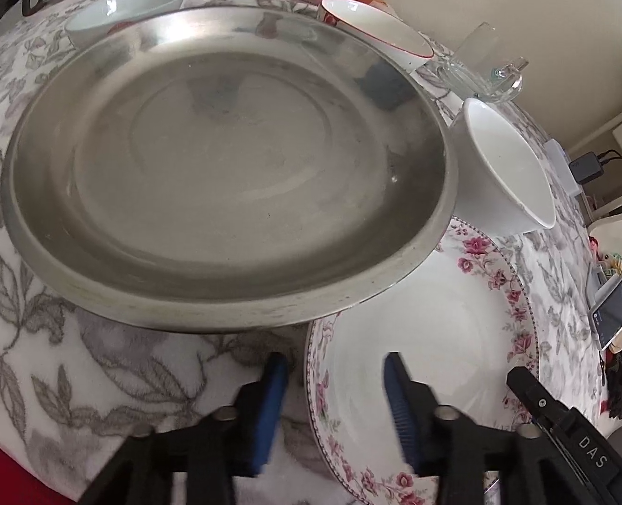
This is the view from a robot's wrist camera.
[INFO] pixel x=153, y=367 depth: 4.3 inches
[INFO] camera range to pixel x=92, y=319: 4.2 inches
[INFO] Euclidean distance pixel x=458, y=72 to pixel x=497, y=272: 11.5 inches
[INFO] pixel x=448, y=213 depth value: 4.4 inches
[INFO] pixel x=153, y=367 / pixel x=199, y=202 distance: 3.0 inches
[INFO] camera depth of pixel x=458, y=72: 11.4 inches
